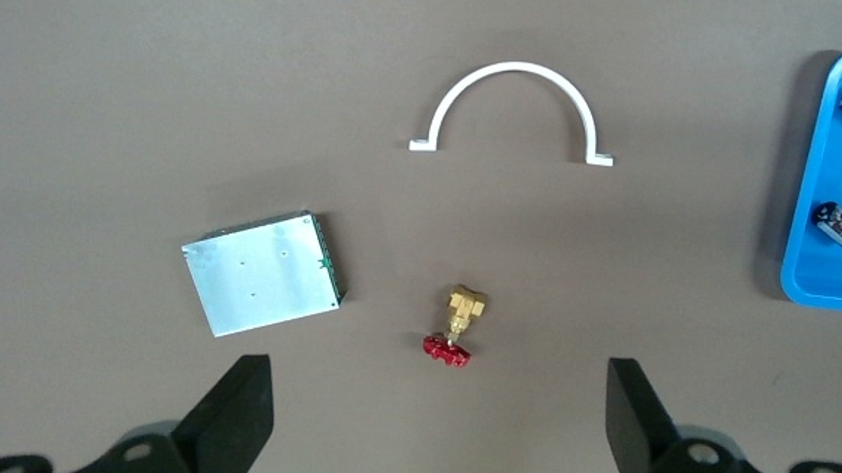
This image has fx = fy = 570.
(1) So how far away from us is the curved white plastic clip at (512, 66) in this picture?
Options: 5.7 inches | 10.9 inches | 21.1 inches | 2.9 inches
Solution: 21.1 inches
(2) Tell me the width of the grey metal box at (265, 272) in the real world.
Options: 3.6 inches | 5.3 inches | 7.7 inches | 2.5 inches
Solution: 5.3 inches
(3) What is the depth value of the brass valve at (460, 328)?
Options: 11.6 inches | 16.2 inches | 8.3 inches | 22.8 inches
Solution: 22.8 inches
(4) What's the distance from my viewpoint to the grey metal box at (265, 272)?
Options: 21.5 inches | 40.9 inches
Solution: 21.5 inches
